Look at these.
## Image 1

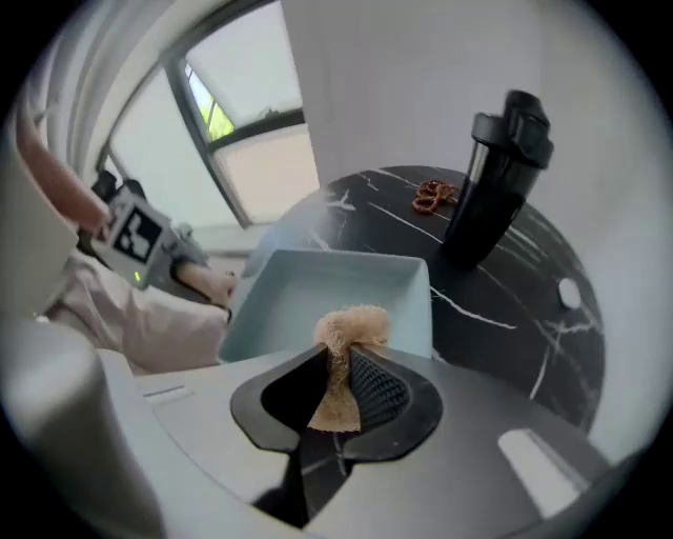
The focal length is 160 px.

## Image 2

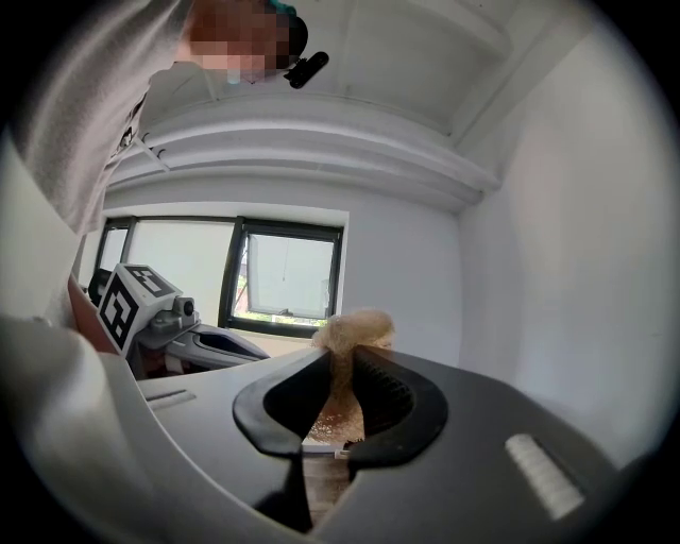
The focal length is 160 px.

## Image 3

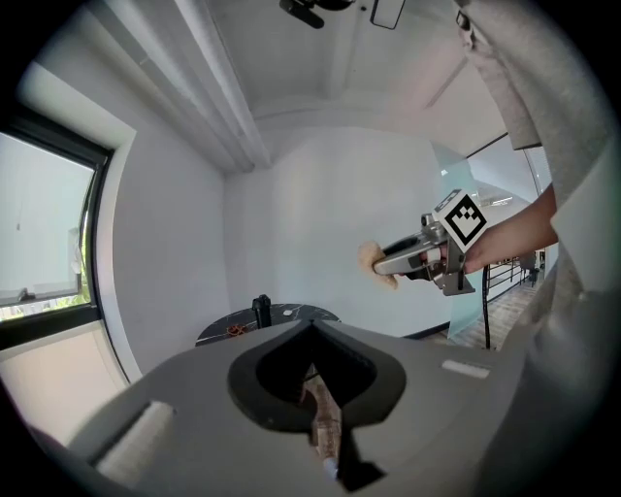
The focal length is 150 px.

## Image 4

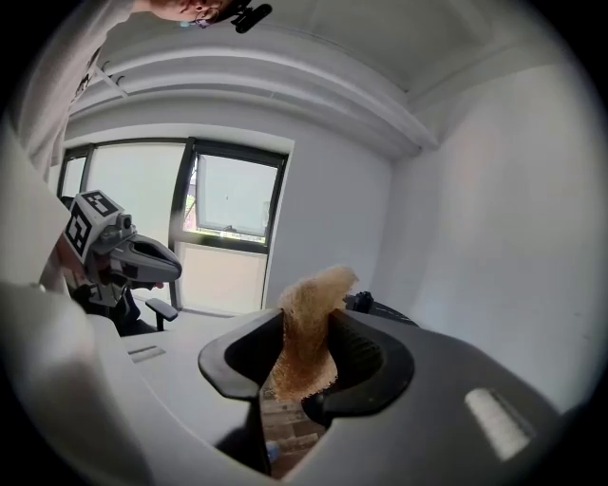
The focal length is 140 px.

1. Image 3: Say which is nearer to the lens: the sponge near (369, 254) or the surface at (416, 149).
the sponge near (369, 254)
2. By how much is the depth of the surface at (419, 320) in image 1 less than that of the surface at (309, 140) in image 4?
34.3 inches
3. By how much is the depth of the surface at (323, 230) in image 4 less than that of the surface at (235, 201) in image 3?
8.8 inches
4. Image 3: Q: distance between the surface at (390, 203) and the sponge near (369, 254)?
54.3 inches
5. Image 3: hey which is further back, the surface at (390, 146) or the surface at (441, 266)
the surface at (390, 146)
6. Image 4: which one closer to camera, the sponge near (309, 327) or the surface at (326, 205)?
the sponge near (309, 327)
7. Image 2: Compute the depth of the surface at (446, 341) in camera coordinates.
43.5 inches
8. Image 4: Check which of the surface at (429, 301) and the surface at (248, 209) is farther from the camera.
the surface at (248, 209)
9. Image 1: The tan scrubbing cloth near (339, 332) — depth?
4.0 inches
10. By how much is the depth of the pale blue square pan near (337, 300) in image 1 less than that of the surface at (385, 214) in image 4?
45.8 inches
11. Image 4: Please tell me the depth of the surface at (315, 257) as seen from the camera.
46.5 inches
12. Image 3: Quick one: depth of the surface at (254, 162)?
52.0 inches
